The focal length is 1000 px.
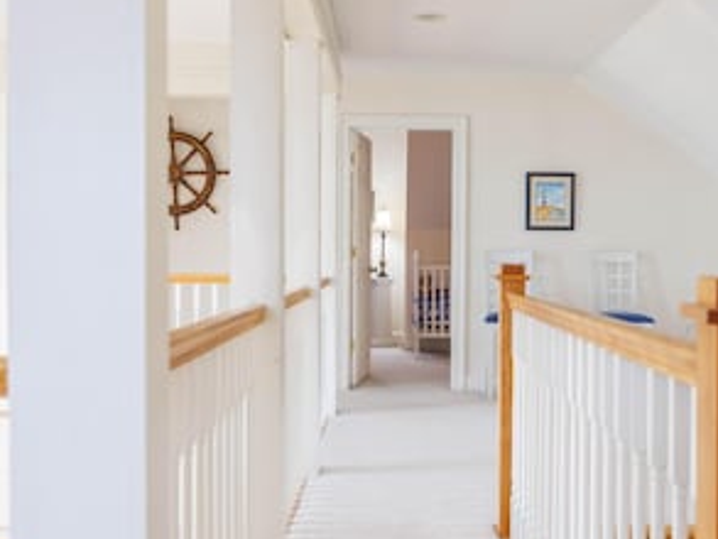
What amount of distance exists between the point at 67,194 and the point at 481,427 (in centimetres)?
479

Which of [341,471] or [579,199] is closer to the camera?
[341,471]

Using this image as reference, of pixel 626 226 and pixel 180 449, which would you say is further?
pixel 626 226

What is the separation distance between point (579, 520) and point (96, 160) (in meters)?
1.55

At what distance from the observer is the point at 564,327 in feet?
8.11

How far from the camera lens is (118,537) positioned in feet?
4.38

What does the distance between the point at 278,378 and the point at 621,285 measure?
15.5 ft

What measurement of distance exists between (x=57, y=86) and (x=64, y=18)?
0.09 metres

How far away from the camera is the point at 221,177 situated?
7.28m

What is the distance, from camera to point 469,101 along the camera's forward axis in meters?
7.42

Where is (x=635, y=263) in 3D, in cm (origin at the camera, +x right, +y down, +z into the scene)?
(206, -5, 738)

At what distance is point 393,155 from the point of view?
11.2 metres

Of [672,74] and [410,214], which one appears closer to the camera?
[672,74]

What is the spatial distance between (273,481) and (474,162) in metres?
4.73

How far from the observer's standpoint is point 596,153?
746 cm

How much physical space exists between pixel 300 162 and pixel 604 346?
9.80ft

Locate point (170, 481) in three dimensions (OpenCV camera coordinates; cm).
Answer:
(-30, 34, 161)

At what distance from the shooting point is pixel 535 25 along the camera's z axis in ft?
19.3

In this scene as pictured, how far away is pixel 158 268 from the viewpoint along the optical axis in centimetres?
140

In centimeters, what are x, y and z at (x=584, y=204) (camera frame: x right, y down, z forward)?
(169, -49, 746)

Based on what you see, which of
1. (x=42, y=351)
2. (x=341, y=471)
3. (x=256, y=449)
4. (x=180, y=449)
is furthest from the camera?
(x=341, y=471)

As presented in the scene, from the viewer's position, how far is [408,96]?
739 centimetres

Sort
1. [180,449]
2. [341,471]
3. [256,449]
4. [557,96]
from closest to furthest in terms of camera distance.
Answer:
[180,449] < [256,449] < [341,471] < [557,96]
